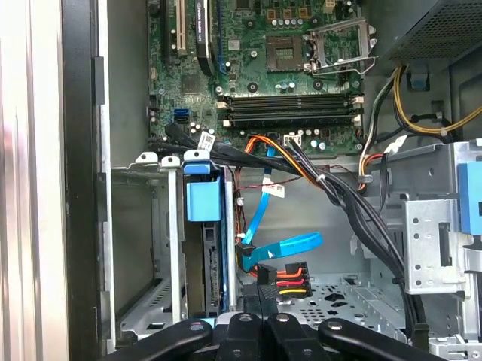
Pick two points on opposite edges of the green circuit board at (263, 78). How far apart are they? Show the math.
True size ~ 24.2 cm
Edge pixels: (149, 78), (361, 78)
Size in pixels = 361 - 149 = 212 px
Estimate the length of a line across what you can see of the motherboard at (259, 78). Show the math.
True size ~ 24.3 cm
Edge pixels: (149, 78), (361, 78)
Size in pixels = 361 - 149 = 212 px
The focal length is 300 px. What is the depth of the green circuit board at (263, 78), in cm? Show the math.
Depth = focal length * true size / size in pixels = 300 * 24.2 / 212 = 34.2 cm
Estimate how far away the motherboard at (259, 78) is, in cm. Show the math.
Depth = focal length * true size / size in pixels = 300 * 24.3 / 212 = 34.4 cm
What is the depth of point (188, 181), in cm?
20.4
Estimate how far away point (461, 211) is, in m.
0.188
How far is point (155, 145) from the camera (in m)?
0.302
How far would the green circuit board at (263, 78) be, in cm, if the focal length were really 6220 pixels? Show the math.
Depth = focal length * true size / size in pixels = 6220 * 24.2 / 212 = 710.0 cm
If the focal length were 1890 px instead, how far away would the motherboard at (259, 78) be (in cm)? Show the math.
Depth = focal length * true size / size in pixels = 1890 * 24.3 / 212 = 216.6 cm
